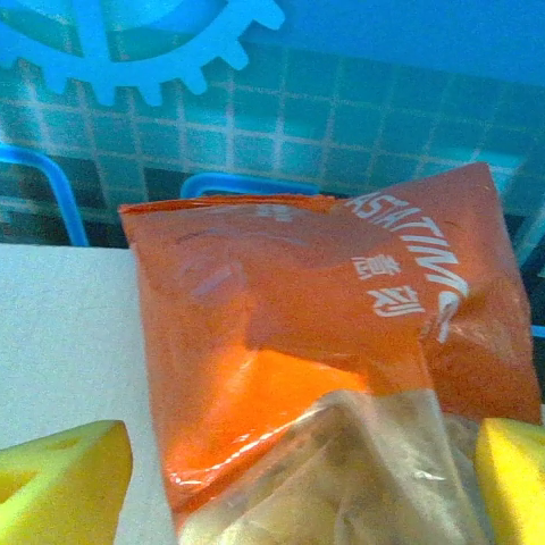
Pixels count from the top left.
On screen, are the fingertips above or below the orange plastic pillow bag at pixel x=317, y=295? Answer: Below.
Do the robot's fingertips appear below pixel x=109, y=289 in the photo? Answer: Yes.
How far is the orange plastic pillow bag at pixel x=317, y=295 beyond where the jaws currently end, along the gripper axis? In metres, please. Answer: Approx. 0.051 metres.
